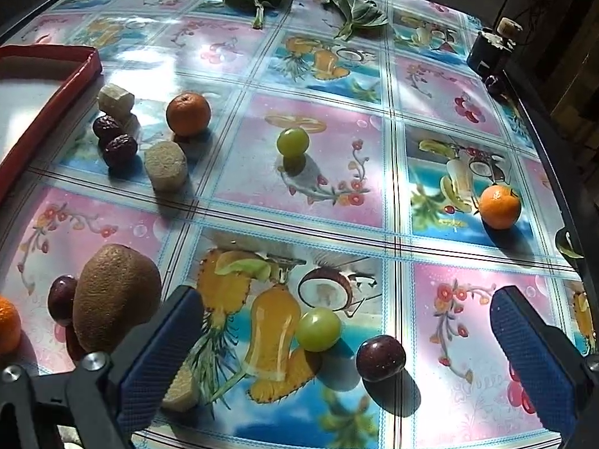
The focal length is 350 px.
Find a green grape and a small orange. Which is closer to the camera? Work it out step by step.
Green grape: at (319, 327), depth: about 17.3 cm
Small orange: at (500, 203), depth: about 25.1 cm
Compare the depths: 17.3 < 25.1
Closer to the camera: green grape
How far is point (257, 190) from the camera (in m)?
0.242
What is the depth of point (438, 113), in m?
0.357
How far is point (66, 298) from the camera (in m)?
0.135
